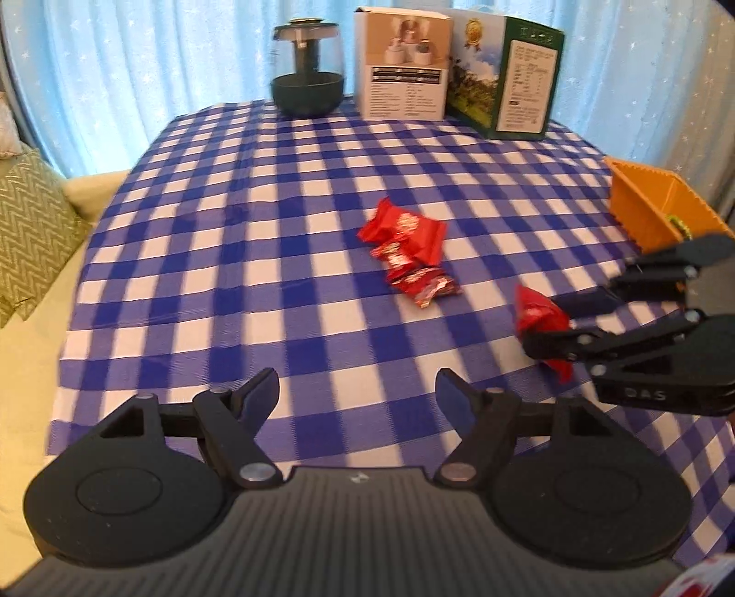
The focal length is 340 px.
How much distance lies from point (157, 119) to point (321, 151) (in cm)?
70.5

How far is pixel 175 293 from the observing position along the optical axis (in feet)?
0.819

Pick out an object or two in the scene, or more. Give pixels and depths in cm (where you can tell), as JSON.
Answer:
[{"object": "green patterned cushion", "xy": [32, 225]}, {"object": "green carton", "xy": [506, 78], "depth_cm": 39.2}, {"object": "tabletop", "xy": [257, 257], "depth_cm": 28.0}, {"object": "white carton", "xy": [404, 69], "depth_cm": 44.0}, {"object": "dark domed jar", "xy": [307, 69], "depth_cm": 46.6}]

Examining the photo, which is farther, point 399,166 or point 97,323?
point 399,166

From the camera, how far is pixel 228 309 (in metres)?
0.242

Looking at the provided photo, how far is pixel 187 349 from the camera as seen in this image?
217mm

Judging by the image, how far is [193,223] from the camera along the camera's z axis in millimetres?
309

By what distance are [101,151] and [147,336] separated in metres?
1.045

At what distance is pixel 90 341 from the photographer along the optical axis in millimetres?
212

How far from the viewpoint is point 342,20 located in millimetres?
618

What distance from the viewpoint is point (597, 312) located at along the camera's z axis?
0.182 m

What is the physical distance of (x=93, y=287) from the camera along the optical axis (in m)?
0.246

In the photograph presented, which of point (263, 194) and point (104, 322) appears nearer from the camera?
point (104, 322)

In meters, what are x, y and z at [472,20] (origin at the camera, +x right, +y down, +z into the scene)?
(0.174, -0.410, 0.379)

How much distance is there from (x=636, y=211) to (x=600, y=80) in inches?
25.34

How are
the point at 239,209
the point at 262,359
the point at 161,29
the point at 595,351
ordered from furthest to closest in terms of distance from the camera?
the point at 161,29
the point at 239,209
the point at 262,359
the point at 595,351

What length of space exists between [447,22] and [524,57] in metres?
0.126

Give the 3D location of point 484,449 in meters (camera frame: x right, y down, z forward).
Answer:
(0.028, 0.035, 0.066)
